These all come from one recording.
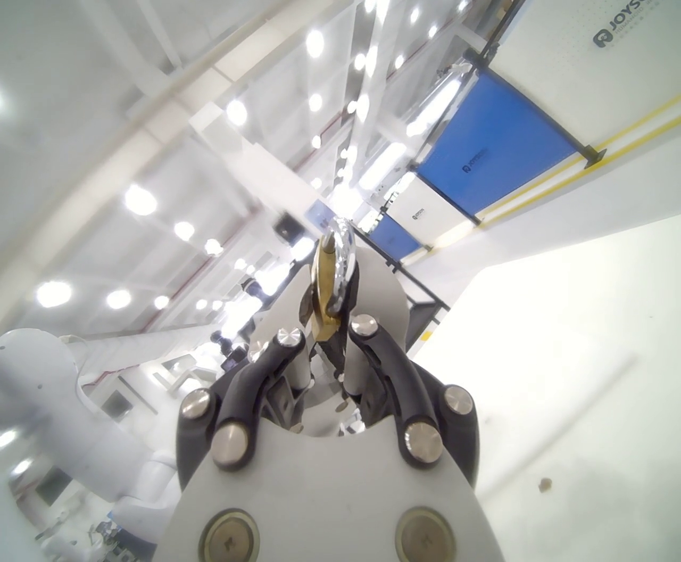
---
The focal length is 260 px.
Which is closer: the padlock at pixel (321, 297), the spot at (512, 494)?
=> the padlock at pixel (321, 297)
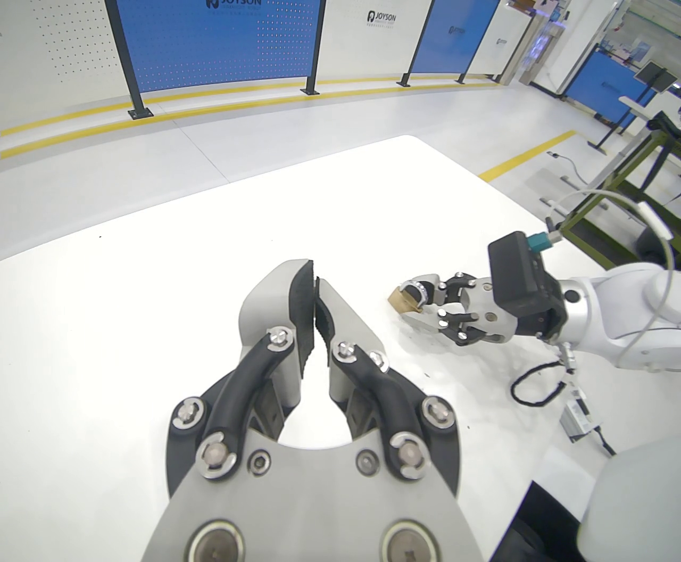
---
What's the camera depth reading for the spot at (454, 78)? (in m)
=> approx. 3.57 metres
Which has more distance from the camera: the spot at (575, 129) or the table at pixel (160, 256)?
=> the spot at (575, 129)
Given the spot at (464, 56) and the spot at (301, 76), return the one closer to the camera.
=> the spot at (301, 76)
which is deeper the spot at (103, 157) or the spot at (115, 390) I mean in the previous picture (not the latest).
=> the spot at (115, 390)
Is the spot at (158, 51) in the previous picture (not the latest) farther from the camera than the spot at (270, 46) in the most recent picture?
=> yes
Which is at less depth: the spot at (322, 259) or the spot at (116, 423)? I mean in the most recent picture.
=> the spot at (116, 423)
